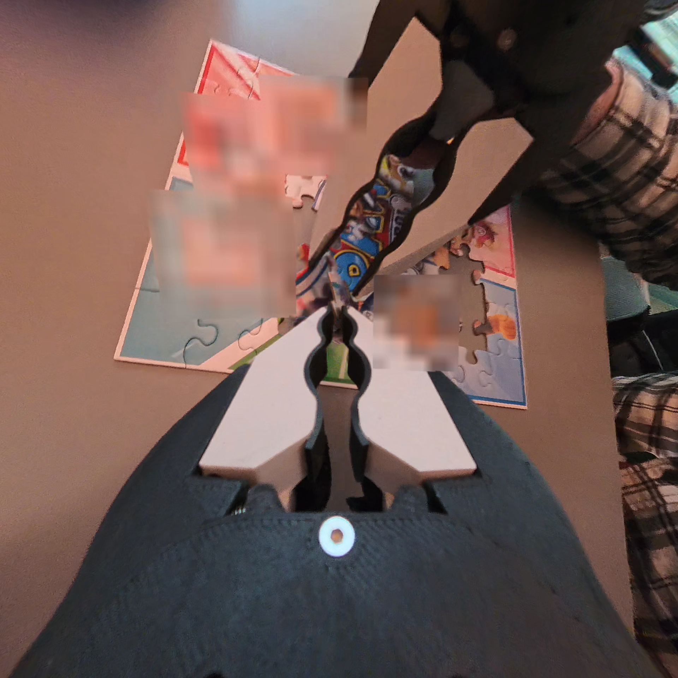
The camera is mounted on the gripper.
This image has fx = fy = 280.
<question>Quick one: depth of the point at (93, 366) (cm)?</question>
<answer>Close to 13.8 cm.</answer>
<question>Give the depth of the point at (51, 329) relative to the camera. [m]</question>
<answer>The camera is 0.136 m from the point at (51, 329).</answer>
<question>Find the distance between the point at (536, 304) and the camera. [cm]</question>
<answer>23.9 cm, roughly.</answer>
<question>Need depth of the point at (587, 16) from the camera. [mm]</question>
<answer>Roughly 104 mm.</answer>
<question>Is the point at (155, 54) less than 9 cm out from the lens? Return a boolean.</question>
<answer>False</answer>
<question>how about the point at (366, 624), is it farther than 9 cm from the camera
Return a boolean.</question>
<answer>False</answer>
